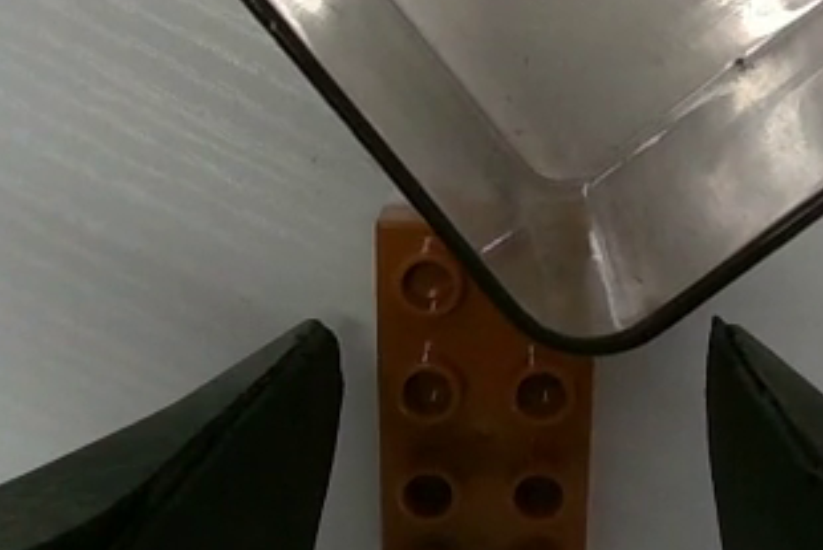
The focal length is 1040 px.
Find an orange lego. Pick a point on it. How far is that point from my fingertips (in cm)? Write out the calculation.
Where the fingertips would meet: at (519, 349), depth ≈ 14.9 cm
Orange lego: at (484, 410), depth ≈ 15.2 cm
Ahead = object depth - fingertip depth = 15.2 - 14.9 = 0.3 cm
Right of the fingertips ≈ -0.5 cm
Down from the fingertips ≈ 0.9 cm
Total distance = √(ahead² + right² + down²) = √(0.3² + (-0.5)² + 0.9²) = 1.1 cm
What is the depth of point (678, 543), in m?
0.171
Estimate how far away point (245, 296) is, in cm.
15.6
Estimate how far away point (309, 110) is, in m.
0.149
